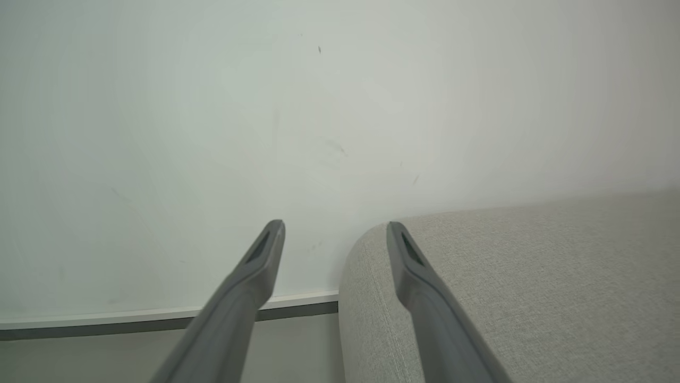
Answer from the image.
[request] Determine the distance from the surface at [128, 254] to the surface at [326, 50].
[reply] I'd say 57.9 centimetres.
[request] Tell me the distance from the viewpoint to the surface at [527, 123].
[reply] The camera is 49.9 centimetres from the surface at [527, 123].
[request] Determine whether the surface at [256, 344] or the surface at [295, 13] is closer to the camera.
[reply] It's the surface at [295, 13].
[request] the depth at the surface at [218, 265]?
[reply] 58.8 centimetres from the camera.
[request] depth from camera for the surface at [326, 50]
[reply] Around 41.8 centimetres.
